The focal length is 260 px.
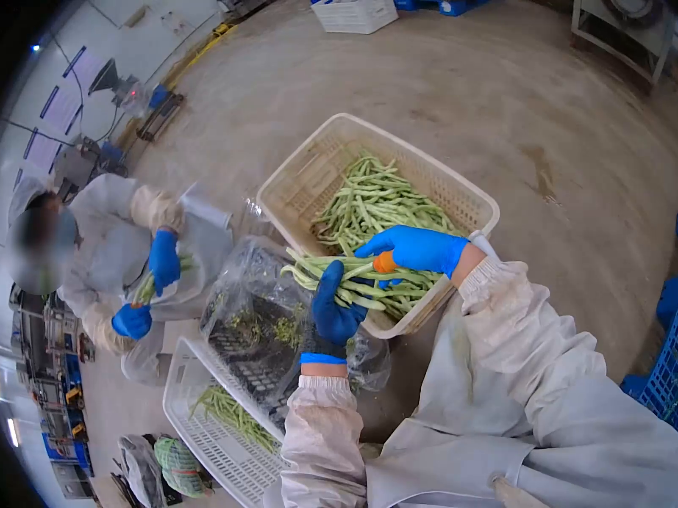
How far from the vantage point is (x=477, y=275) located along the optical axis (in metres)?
0.275

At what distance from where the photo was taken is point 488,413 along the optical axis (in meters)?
0.295

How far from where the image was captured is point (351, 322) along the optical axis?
0.382 meters

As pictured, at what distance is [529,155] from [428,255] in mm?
958

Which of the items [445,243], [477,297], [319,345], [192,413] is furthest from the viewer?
[192,413]

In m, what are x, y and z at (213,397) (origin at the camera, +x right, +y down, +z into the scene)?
(-0.606, 0.651, 0.985)

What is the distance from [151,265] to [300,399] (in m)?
0.535

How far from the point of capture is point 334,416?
11.14 inches

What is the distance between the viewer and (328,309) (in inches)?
14.33

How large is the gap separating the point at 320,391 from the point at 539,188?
1.022 metres

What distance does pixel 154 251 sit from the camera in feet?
1.792

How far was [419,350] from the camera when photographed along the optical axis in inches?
28.89

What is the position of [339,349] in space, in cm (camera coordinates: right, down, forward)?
(-0.2, 13.9, 36.3)

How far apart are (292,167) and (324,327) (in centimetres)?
62.2

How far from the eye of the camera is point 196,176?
1.722 metres

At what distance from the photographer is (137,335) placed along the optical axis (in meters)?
0.504

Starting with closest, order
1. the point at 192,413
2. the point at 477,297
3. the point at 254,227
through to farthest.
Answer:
the point at 477,297 → the point at 192,413 → the point at 254,227

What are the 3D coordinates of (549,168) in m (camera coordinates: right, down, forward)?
(0.857, -0.379, 0.782)

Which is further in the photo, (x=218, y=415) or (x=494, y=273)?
(x=218, y=415)

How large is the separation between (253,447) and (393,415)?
0.632 metres

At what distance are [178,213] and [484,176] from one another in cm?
108.4

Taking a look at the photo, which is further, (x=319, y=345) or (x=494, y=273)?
(x=319, y=345)
